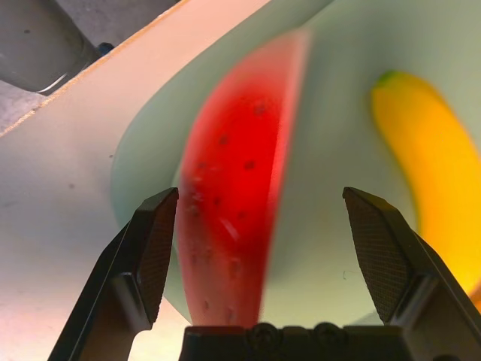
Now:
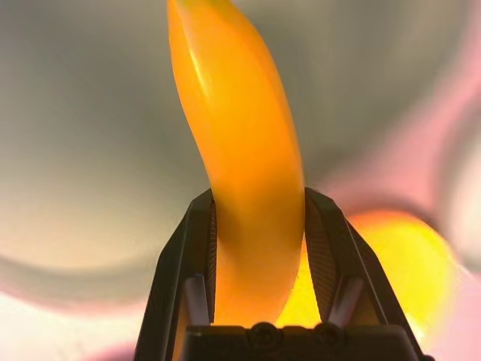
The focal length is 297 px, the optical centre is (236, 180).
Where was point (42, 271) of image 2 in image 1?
hidden
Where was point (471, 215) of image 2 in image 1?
out of view
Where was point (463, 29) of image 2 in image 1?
out of view
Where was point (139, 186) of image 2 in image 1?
[334, 262]
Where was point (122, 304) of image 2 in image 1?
out of view
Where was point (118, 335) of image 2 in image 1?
out of view
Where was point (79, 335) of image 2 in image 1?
out of view
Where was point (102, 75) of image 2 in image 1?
[319, 177]
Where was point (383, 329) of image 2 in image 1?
on the gripper
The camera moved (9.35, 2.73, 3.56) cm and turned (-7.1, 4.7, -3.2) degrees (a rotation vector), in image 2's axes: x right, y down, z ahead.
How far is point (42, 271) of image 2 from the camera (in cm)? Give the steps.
Same point in image 1: hidden, so can't triangulate
Depth by eye ≈ 15.9 cm
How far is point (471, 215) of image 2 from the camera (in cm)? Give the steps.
Same point in image 1: out of view, so can't triangulate
Depth by eye ≈ 22.9 cm
